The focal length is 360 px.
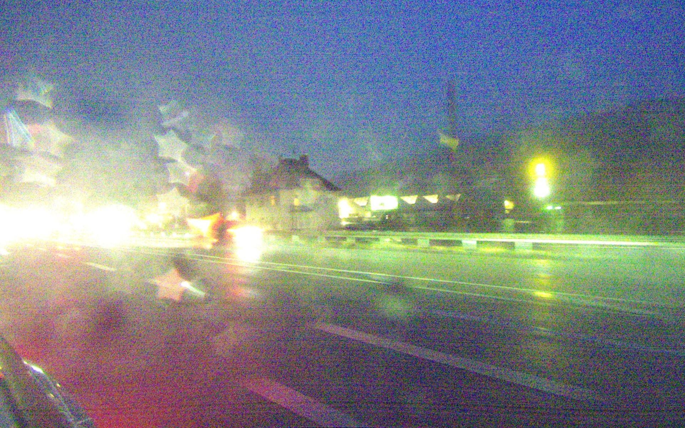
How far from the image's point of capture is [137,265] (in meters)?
12.1

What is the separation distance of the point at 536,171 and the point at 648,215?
14.0m

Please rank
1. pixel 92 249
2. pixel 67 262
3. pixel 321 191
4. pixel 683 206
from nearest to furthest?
pixel 67 262 → pixel 92 249 → pixel 683 206 → pixel 321 191

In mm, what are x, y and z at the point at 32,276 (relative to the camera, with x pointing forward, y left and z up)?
(10022, 8579, -1744)

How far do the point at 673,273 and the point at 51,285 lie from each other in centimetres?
1480

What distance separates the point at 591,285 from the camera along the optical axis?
23.9ft

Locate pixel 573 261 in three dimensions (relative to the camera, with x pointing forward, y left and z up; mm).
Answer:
(11818, -7836, -1574)

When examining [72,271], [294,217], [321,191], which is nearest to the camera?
[72,271]

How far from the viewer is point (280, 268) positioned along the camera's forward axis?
10.6 meters

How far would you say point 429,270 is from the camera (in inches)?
387

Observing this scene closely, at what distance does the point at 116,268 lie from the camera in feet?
38.0

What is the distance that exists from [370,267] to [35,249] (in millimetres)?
21767

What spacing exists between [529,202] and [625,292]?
4194 centimetres

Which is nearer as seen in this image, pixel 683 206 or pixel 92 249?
pixel 92 249

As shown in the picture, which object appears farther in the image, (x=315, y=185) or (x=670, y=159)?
(x=315, y=185)

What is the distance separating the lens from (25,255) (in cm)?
1700

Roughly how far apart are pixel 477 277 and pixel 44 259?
1730cm

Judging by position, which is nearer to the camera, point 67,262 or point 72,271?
point 72,271

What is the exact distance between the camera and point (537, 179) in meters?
48.1

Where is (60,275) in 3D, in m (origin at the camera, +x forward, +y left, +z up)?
(10.19, 7.93, -1.75)

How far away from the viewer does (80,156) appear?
9.44 ft

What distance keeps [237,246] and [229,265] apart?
4858 mm

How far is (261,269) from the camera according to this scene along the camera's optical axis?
10.8 meters
